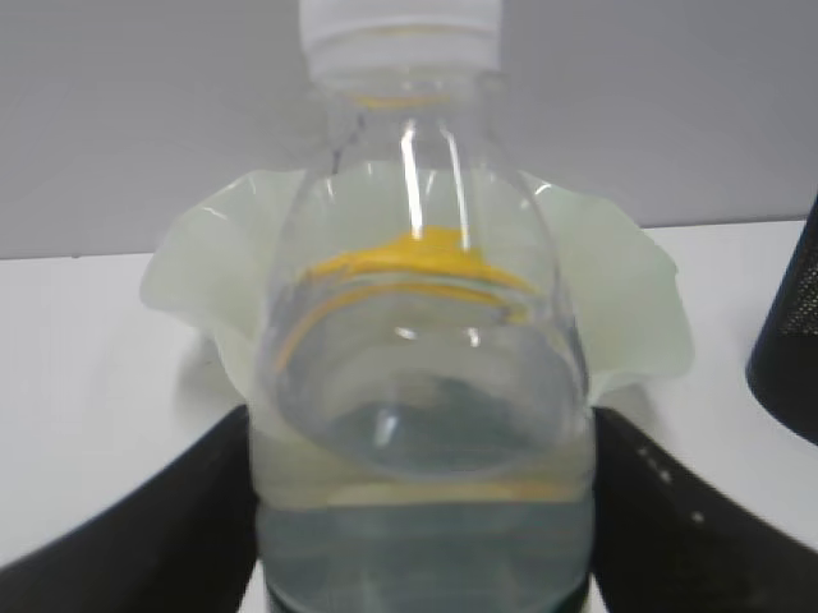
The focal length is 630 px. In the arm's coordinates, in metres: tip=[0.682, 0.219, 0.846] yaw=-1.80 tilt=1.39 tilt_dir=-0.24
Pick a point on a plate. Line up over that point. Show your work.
Plate: at (206, 273)
Where the gripper would land: below the picture
Gap right in the picture ≈ -0.082 m
Gap up in the picture ≈ 0.138 m
Picture right, in the arm's axes = (cos(yaw), sin(yaw)) = (cos(-1.80), sin(-1.80)) = (-0.227, -0.974)
Picture up, in the arm's axes = (-sin(yaw), cos(yaw)) = (0.974, -0.227)
Move = gap right · picture right + gap up · picture up = -0.082 · (-0.227, -0.974) + 0.138 · (0.974, -0.227) = (0.153, 0.049) m
Goal = tip + move = (0.682, 0.219) + (0.153, 0.049) = (0.835, 0.268) m
Distance to move = √(0.153² + 0.049²) = 0.161 m
Lined up to begin with (within 0.02 m)? 0.161 ≥ 0.02, so no
